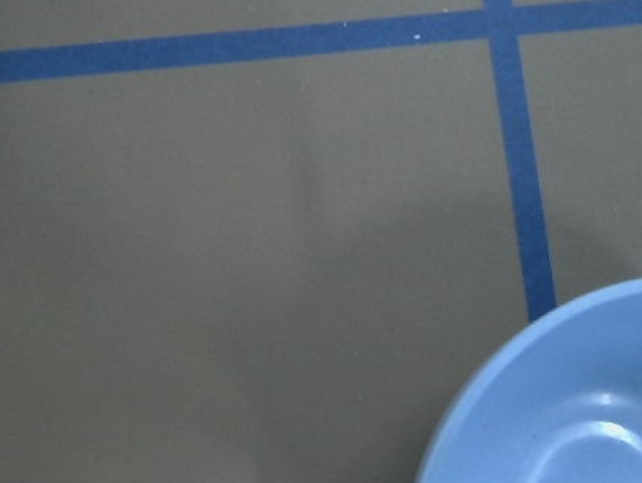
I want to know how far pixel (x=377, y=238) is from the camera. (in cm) Depth: 21.0 cm.
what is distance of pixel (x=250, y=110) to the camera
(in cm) It's 21.0 cm away.
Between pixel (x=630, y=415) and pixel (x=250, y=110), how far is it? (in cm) That's roughly 14.5 cm.
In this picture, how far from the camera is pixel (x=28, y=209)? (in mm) Looks like 206 mm.
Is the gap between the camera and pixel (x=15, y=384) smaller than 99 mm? no
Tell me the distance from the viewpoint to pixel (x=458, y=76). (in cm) Close to 21.4 cm.
